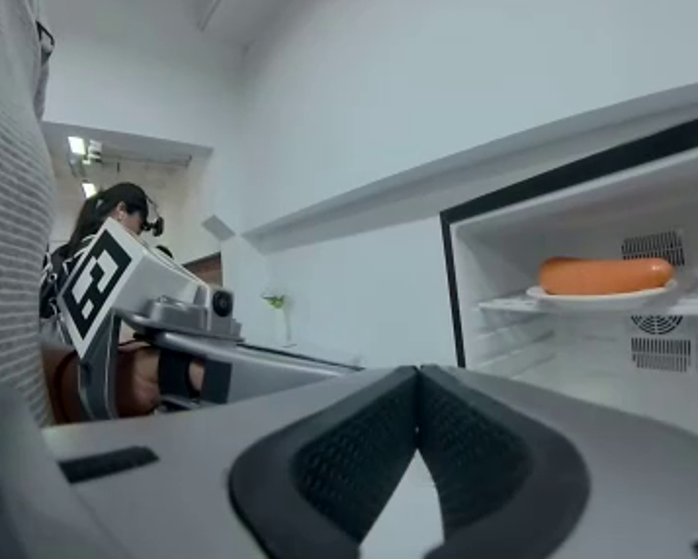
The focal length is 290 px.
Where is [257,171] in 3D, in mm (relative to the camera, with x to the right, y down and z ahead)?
(-629, -697, 1882)

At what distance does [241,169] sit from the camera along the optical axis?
2102 millimetres

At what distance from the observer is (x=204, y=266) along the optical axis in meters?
2.804

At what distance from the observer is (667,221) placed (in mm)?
247

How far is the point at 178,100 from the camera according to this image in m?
1.861

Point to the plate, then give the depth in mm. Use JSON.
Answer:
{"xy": [601, 301], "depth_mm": 200}

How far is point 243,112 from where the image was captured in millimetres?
2048

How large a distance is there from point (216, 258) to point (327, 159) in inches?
65.80

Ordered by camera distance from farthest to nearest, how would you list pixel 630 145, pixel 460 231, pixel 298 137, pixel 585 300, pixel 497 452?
pixel 298 137 > pixel 460 231 > pixel 585 300 > pixel 630 145 > pixel 497 452

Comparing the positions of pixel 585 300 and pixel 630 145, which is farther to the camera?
pixel 585 300

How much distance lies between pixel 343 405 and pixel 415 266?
3.380 feet

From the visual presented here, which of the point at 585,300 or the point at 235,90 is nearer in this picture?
the point at 585,300

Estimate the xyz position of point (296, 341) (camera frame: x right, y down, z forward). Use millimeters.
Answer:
(-323, 375, 1842)

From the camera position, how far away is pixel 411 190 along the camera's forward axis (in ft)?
3.461

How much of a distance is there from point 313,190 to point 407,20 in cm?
87.1

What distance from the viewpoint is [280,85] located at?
1613mm

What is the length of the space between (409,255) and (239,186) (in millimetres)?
1606

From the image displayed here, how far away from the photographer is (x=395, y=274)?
1165mm
